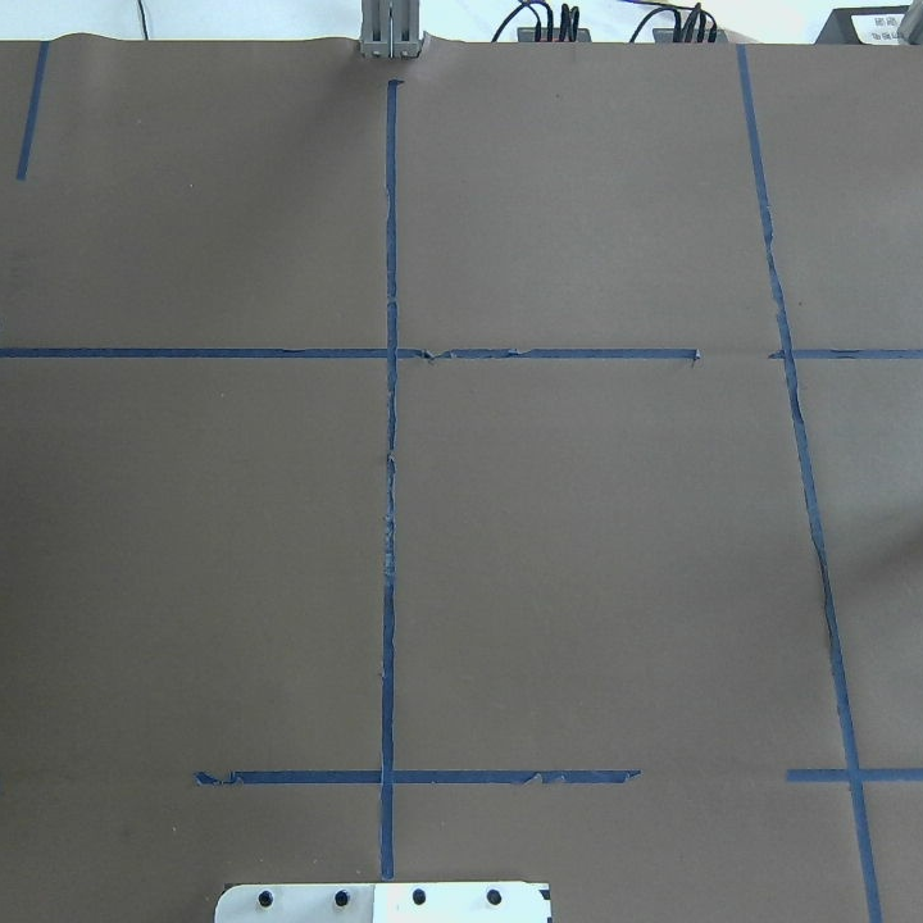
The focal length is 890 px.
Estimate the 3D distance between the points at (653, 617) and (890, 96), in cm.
68.7
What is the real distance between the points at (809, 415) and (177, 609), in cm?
63.6
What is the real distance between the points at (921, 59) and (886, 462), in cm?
51.5
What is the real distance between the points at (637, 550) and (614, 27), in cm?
76.2
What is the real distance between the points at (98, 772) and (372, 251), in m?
0.566
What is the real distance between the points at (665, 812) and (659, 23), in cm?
95.5
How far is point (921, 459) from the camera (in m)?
0.862
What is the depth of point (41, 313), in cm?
90.7
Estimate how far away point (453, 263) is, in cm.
94.0
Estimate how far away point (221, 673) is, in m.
0.790
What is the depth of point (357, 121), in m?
0.996
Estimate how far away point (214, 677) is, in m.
0.788
